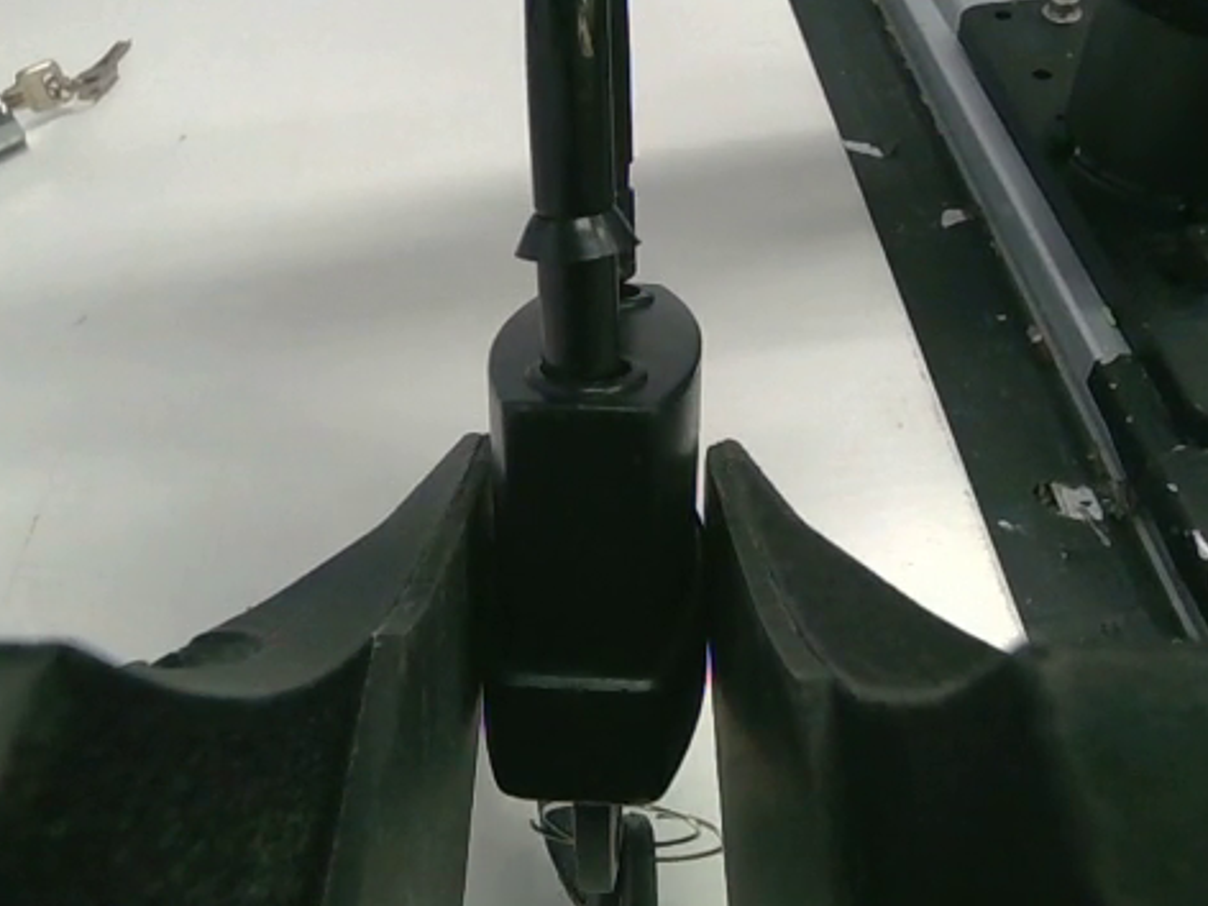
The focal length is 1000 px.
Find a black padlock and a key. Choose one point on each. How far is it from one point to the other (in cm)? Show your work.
Black padlock: at (595, 551), depth ~ 10.6 cm
Key: at (623, 871), depth ~ 13.3 cm
Offset across the image ~ 4.9 cm
Depth offset = 13.3 - 10.6 = 2.7 cm
Total distance = sqrt(offset across the image**2 + depth offset**2) = sqrt(4.9**2 + 2.7**2) = 5.6 cm
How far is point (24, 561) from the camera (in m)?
0.249
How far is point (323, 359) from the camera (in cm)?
28.8
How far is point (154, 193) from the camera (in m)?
0.351
